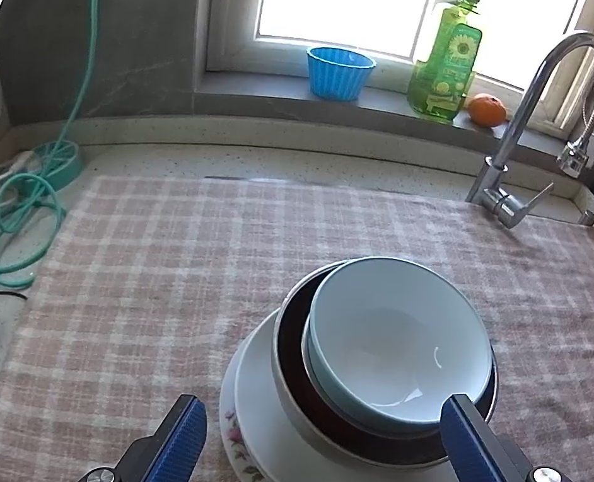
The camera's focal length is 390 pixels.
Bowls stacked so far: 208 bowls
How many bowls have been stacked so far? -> So far, 208 bowls have been stacked.
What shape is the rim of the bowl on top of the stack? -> Round
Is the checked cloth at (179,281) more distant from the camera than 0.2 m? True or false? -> true
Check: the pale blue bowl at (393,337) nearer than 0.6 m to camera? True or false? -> true
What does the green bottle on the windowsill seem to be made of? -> Plastic
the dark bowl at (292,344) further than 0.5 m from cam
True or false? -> false
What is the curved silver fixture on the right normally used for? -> Running water
